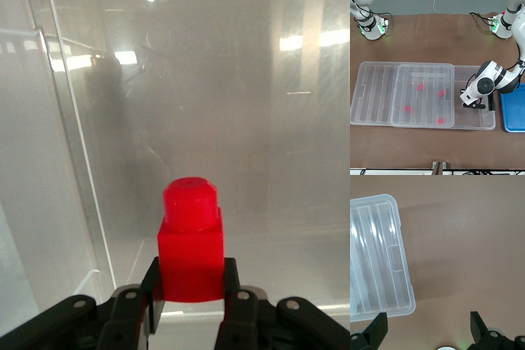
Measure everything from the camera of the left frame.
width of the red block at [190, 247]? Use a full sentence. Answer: In reality, the red block at [190, 247] is 3.1 cm wide.
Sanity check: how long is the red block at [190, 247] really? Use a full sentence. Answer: Judging from the image, the red block at [190, 247] is about 6.2 cm long.
